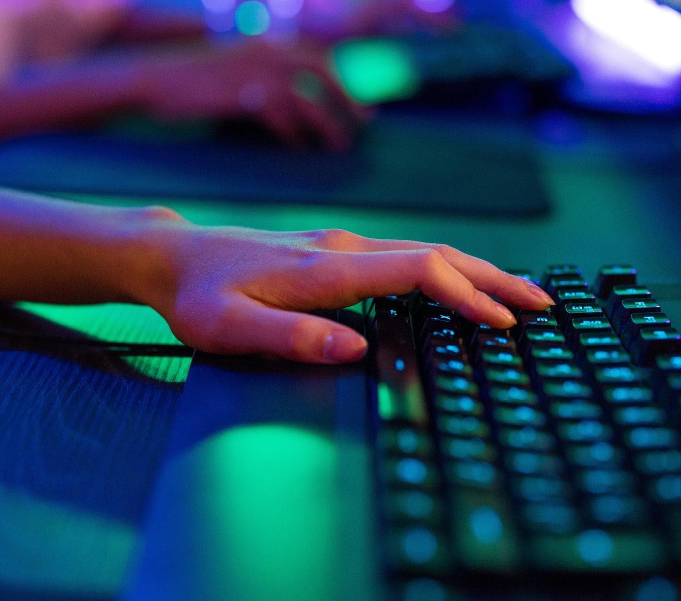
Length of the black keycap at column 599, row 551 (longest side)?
0.039 m
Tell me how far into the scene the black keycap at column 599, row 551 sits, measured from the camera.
0.282 m
